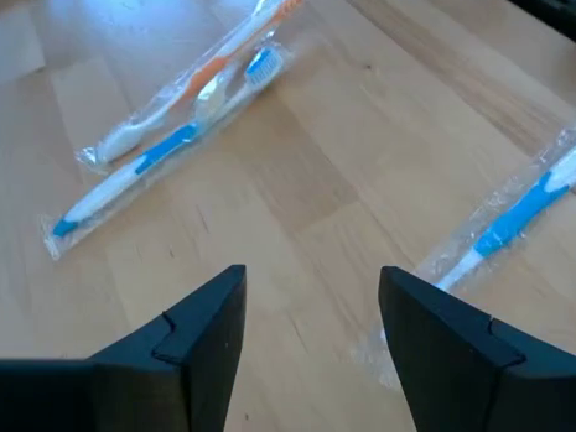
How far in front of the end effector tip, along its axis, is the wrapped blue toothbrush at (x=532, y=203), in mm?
about 98 millimeters
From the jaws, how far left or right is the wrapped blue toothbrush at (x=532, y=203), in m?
right 0.122 meters
